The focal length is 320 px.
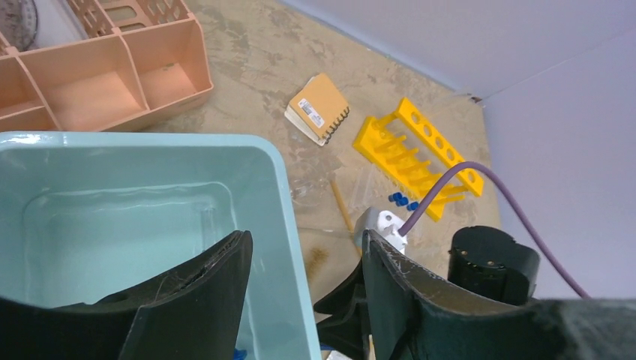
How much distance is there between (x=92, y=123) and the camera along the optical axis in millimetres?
323

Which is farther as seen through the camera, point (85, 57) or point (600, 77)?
point (600, 77)

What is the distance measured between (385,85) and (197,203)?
44.5 centimetres

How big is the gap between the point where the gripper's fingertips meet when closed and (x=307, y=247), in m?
0.319

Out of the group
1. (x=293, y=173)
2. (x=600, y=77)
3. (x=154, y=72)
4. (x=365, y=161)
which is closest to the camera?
(x=154, y=72)

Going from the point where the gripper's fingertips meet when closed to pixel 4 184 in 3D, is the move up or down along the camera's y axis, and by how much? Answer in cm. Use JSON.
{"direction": "up", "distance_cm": 2.4}

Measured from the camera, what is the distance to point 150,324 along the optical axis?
0.061m

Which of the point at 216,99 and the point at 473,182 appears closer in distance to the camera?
the point at 216,99

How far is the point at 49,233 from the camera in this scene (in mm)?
292

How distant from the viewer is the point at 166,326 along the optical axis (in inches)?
2.63

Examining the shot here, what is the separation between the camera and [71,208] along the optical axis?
11.90 inches

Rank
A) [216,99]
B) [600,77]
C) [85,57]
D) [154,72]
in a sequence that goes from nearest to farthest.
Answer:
[85,57] → [154,72] → [216,99] → [600,77]

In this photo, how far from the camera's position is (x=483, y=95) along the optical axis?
87.2cm

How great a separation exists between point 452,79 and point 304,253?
1.983 feet

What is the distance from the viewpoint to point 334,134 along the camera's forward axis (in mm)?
542

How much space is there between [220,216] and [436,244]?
0.422 meters

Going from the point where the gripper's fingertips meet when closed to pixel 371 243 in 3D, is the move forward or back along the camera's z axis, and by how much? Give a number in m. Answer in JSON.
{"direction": "back", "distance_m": 0.024}

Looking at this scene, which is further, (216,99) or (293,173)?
(293,173)

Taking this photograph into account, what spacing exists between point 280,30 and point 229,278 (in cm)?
51.0

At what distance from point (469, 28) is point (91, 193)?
27.23 inches

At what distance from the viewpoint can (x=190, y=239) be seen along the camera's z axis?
36.8 cm

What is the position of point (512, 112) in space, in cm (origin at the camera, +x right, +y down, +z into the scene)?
(48.6, -18.0, 81.8)

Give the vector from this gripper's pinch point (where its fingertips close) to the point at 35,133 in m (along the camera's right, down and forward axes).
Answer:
(-0.173, -0.056, 0.052)

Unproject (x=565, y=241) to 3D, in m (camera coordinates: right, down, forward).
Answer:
(0.515, 0.123, 0.675)

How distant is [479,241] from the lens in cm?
28.4

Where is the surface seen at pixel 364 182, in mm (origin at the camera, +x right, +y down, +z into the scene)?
(70, -1, 552)

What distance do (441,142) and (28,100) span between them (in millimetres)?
543
